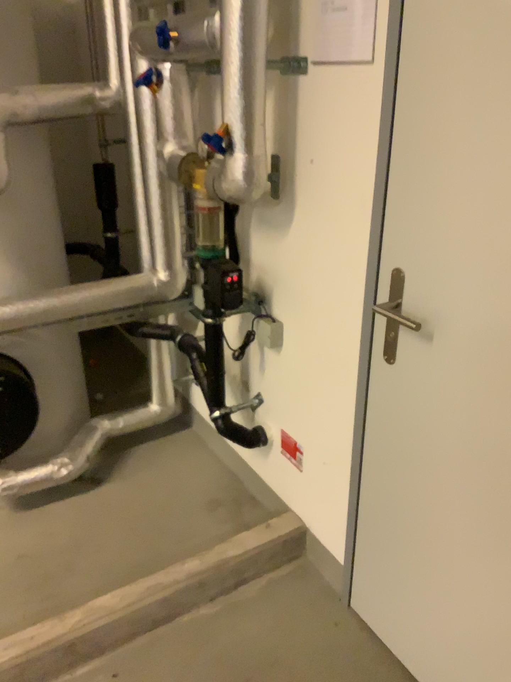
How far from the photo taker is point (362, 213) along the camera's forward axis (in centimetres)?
133

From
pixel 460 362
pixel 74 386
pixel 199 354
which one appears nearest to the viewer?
pixel 460 362

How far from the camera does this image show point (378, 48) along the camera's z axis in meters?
1.17

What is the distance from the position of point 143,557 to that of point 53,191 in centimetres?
137

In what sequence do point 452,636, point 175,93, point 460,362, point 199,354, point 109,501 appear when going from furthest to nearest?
point 109,501, point 199,354, point 175,93, point 452,636, point 460,362

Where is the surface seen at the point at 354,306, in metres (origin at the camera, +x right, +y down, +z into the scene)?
(0.25, -0.07, 1.43)

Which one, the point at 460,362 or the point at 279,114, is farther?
the point at 279,114

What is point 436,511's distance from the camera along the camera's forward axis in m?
1.30

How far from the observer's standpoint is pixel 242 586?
70.9 inches

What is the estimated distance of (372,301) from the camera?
4.39ft

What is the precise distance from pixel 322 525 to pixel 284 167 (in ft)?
3.54

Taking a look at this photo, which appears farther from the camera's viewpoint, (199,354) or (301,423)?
(199,354)

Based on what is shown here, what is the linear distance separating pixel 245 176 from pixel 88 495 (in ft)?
4.60

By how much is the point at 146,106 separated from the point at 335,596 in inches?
66.2

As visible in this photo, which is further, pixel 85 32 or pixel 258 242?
pixel 85 32

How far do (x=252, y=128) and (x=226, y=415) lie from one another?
105cm

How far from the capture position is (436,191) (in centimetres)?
110

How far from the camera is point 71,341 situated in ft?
7.73

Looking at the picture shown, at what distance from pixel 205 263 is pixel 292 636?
1106 mm

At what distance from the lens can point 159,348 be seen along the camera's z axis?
2.47 m

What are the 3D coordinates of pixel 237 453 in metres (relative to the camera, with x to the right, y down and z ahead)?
(-0.07, 0.45, 2.17)

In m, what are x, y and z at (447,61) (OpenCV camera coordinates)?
(0.34, -0.48, 1.01)

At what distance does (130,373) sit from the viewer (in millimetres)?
3076
